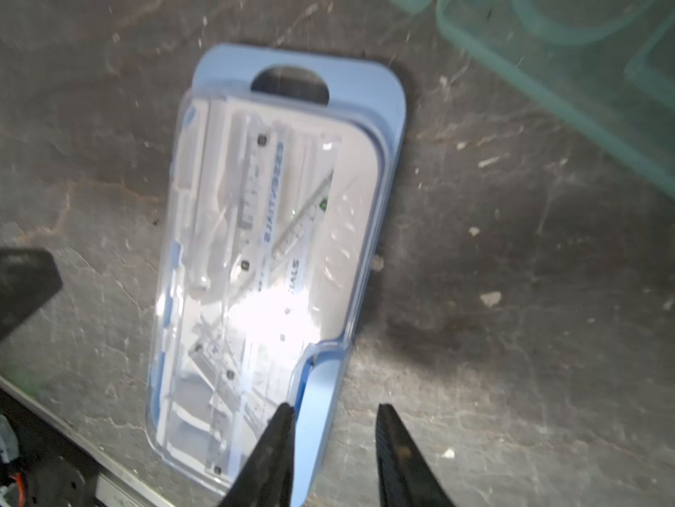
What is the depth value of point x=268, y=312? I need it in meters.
About 0.131 meters.

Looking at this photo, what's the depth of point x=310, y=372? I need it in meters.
About 0.125 meters.

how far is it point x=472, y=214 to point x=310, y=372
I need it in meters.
About 0.094 meters.

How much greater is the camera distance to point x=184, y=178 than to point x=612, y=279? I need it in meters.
About 0.028 meters.

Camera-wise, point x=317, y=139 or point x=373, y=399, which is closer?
Point x=317, y=139.

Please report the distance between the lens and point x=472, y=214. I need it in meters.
About 0.118 meters.

